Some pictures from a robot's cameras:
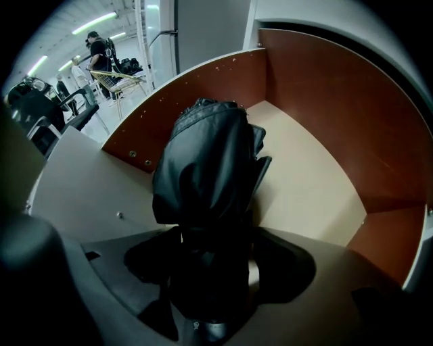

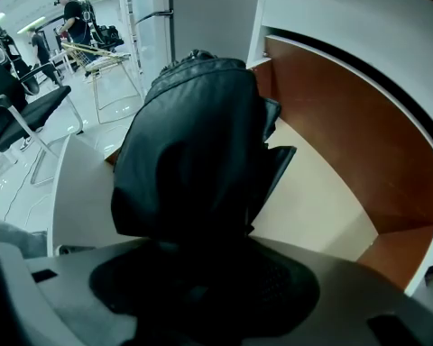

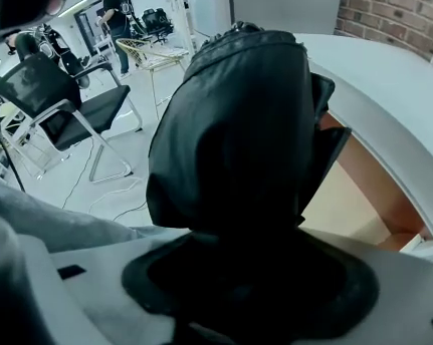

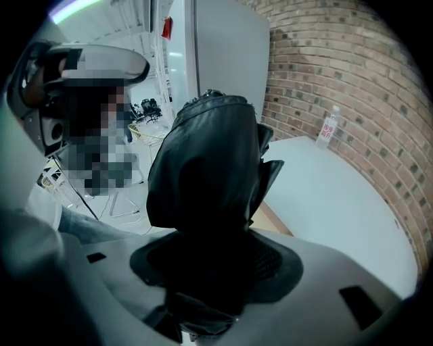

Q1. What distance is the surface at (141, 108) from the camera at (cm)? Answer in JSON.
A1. {"answer_cm": 312.1}

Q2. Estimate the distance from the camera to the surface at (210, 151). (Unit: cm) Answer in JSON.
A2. {"answer_cm": 7.2}

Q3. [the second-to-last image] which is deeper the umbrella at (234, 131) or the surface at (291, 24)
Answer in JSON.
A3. {"answer": "surface at (291, 24)"}

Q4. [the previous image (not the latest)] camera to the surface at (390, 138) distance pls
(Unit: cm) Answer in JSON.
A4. {"answer_cm": 9.0}

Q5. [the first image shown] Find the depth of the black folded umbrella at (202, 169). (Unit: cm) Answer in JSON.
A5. {"answer_cm": 7.0}

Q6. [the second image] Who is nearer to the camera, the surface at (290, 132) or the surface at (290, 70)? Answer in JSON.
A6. {"answer": "surface at (290, 70)"}

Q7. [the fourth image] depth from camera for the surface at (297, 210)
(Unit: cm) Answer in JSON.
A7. {"answer_cm": 17.6}

